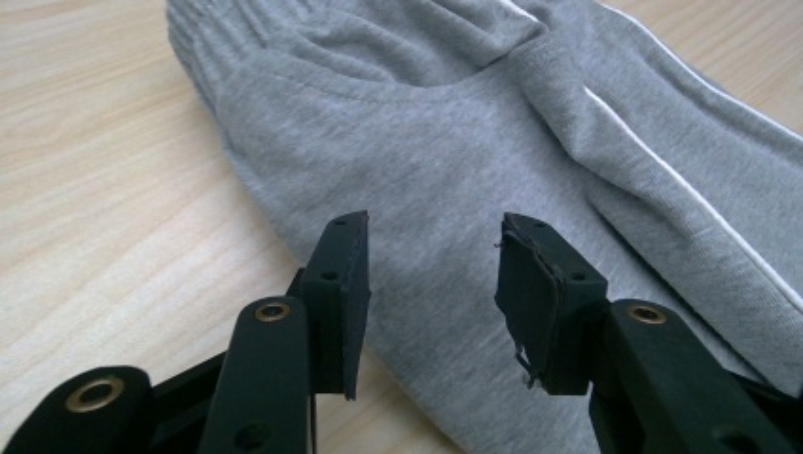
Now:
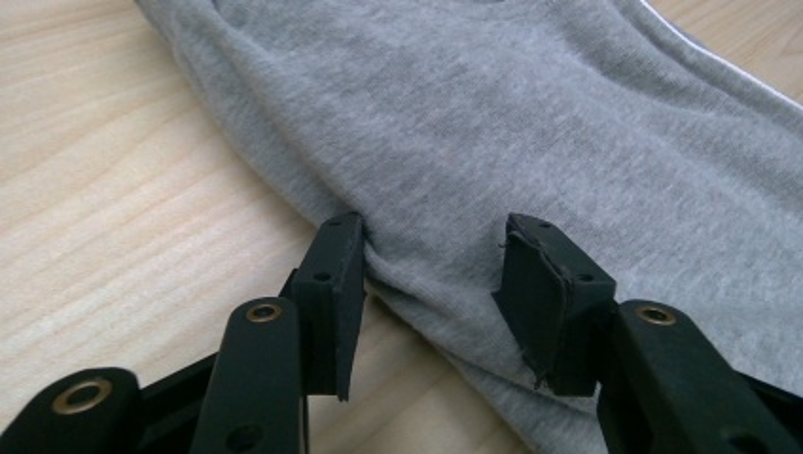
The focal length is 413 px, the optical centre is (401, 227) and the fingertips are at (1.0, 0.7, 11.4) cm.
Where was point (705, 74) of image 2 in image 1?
[724, 116]
